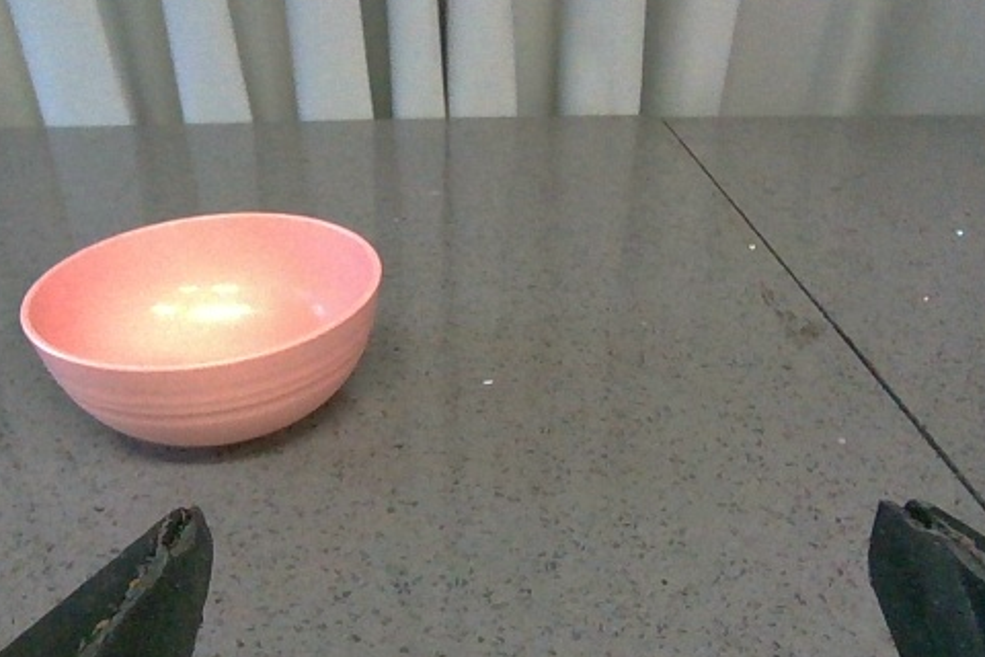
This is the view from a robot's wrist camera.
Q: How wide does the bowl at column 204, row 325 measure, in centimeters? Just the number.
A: 11.9
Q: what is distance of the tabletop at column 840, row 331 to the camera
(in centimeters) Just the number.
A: 39.4
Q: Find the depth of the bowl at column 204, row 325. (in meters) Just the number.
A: 0.379
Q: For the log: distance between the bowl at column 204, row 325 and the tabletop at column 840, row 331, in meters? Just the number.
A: 0.304
